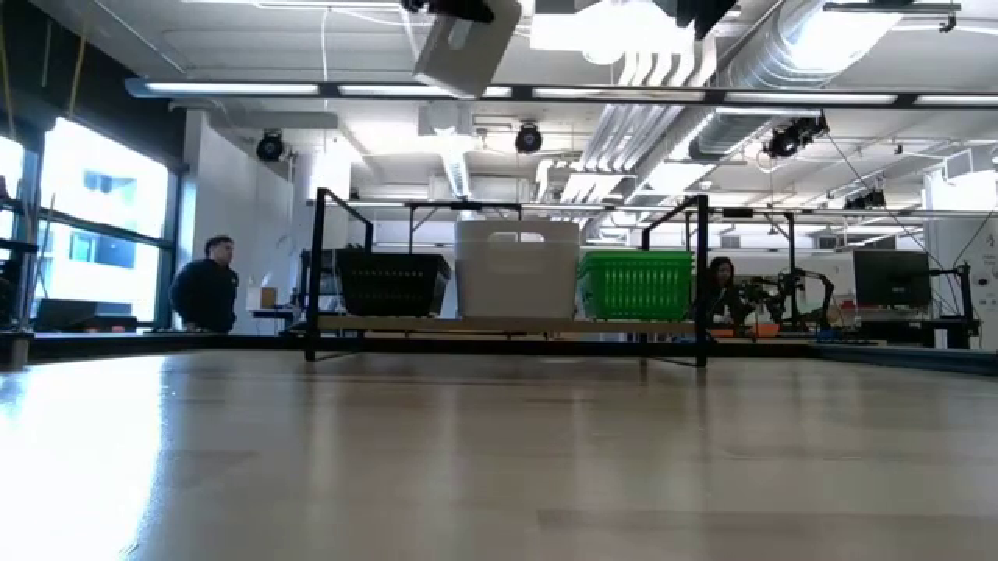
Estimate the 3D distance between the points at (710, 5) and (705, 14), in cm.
0.8
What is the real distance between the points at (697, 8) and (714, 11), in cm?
2.4
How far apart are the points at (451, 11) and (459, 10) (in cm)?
1.1
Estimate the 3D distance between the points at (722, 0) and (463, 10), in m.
0.29
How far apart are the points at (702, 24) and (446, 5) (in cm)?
28.4
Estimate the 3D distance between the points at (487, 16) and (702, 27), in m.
0.27
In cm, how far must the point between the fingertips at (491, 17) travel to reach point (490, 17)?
0.6
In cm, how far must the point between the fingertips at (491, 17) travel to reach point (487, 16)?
1.0
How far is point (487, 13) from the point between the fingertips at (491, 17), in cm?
1.1
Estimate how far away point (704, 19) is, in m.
0.45
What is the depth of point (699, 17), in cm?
45.4
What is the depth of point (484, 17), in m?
0.61
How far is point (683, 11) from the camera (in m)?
0.44
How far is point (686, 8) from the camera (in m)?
0.43
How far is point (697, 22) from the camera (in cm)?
45.5
